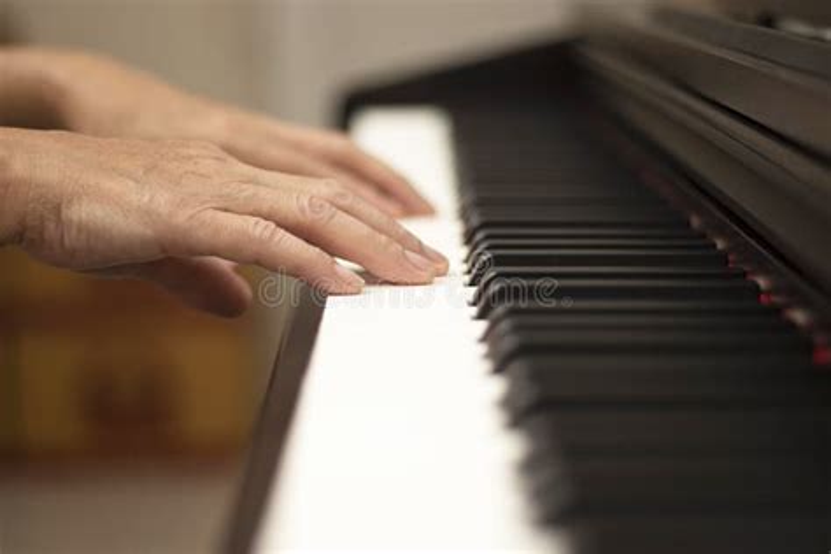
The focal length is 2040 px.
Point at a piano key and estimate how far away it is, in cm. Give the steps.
Pixel: (665, 379)
Edges: (511, 379), (830, 379)
Span in the image = 830 − 511 = 319 px
True span ≈ 8.4 cm
Distance = focal length × true span / span in the image = 2040 × 8.4 / 319 = 53.7 cm
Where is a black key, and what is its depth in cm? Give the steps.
Pixel: (642, 342)
Edges: (488, 346), (810, 342)
Span in the image = √((810 − 488)² + (346 − 342)²) = 322 px
True span ≈ 8.9 cm
Distance = focal length × true span / span in the image = 2040 × 8.9 / 322 = 56.4 cm
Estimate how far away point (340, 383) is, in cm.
56.2
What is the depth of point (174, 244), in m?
0.643
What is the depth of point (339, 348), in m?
0.592
